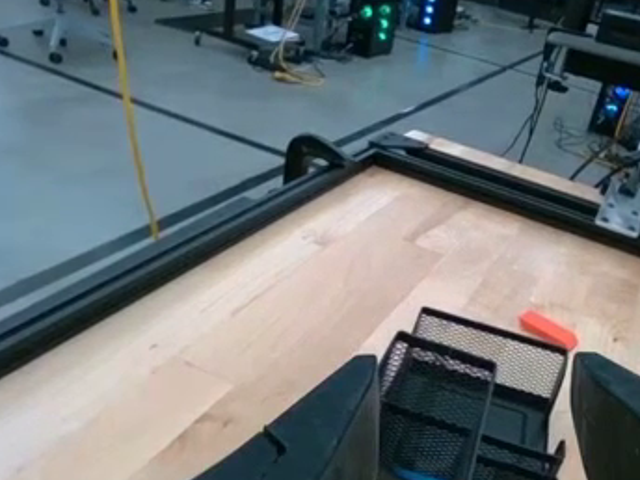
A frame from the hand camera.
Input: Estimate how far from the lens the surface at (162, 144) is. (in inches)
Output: Around 114.1 inches
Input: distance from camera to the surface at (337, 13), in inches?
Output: Around 184.4 inches
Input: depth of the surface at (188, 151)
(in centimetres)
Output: Around 287.0 centimetres
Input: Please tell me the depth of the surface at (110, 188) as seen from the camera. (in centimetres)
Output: Around 246.0 centimetres
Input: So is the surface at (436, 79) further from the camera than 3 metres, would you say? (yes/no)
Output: Yes
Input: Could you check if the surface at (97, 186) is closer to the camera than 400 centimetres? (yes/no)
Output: Yes
